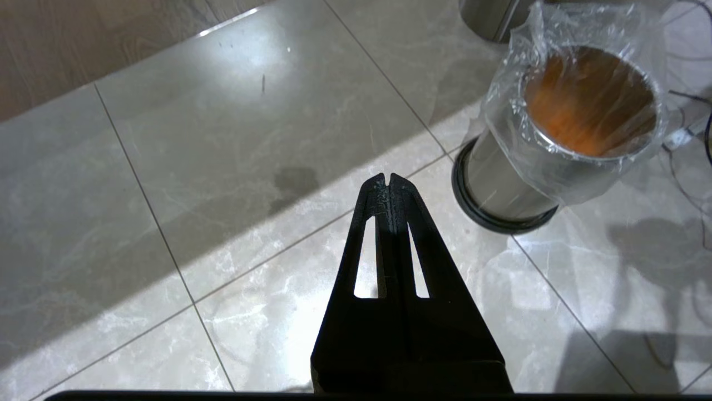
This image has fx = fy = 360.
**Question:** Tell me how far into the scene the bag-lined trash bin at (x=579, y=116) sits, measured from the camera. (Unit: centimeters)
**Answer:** Around 62.1 centimetres

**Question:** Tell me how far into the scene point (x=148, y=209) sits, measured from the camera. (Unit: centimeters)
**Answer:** Around 76.6 centimetres

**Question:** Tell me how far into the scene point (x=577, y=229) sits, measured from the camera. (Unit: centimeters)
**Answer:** Around 75.8 centimetres

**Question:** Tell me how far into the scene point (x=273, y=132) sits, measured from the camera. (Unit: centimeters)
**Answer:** Around 83.6 centimetres

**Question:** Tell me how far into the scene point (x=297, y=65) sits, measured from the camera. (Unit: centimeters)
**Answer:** Around 90.9 centimetres

